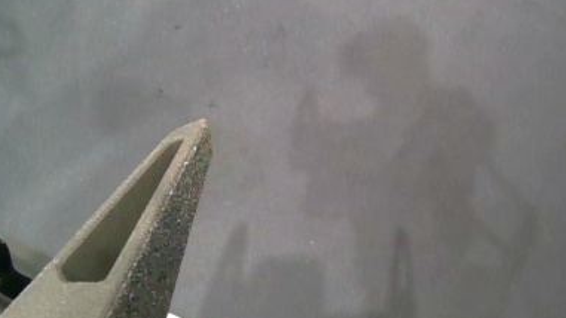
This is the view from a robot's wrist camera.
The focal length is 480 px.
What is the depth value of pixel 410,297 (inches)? Estimated at 12 in.
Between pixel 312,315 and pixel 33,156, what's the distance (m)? Just about 0.20 m.
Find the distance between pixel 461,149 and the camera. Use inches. Looks like 12 in.
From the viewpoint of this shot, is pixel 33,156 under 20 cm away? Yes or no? no
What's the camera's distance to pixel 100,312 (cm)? Pixel 100,312 sits about 8 cm away.
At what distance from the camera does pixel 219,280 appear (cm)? It's 30 cm away.
